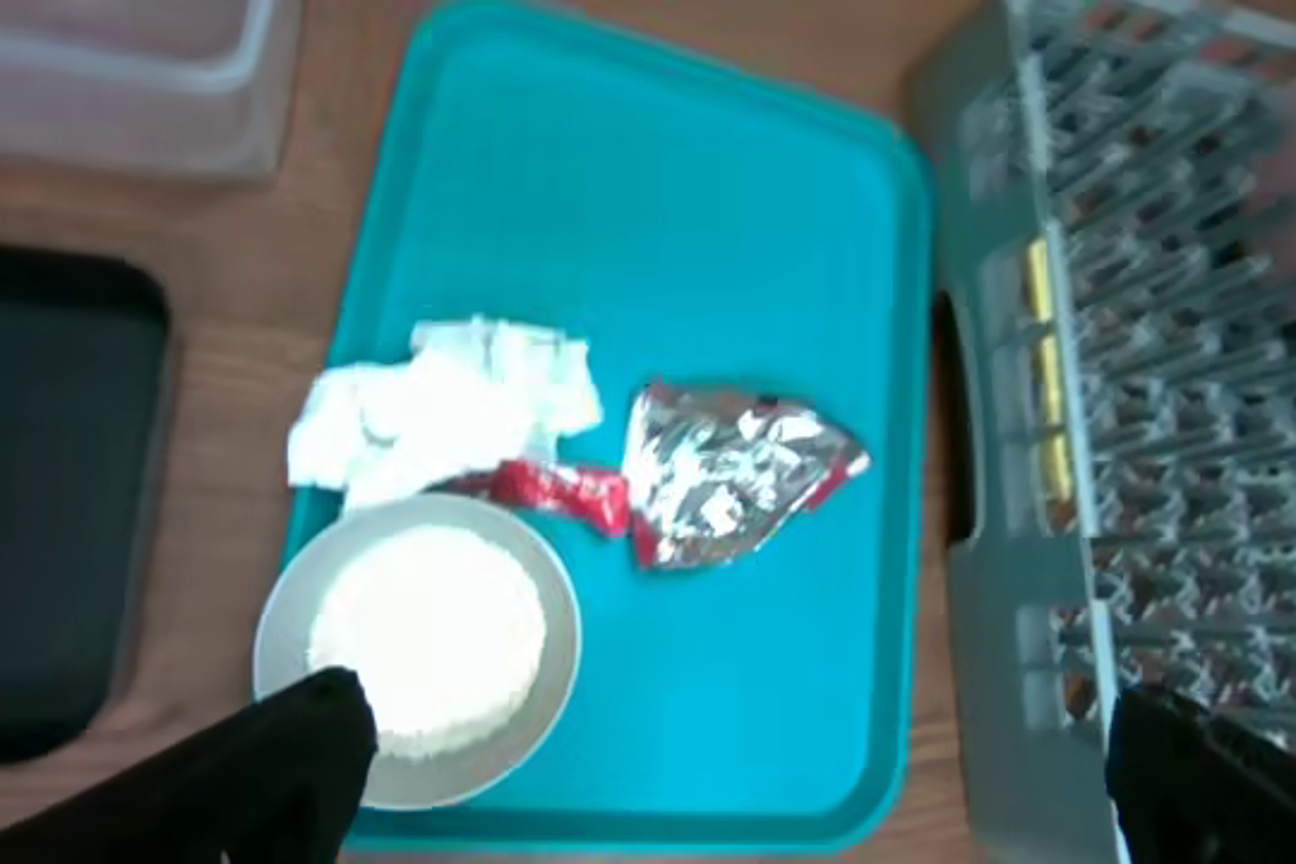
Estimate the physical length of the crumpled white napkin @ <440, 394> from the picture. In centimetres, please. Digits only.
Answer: 12.7
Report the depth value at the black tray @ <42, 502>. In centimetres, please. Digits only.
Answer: 31.1
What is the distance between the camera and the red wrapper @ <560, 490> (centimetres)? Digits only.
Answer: 37.1
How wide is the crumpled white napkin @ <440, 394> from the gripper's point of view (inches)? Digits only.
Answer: 2.7
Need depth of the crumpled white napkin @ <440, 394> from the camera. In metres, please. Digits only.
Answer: 0.330
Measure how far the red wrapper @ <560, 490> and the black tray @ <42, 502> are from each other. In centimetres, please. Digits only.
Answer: 20.5
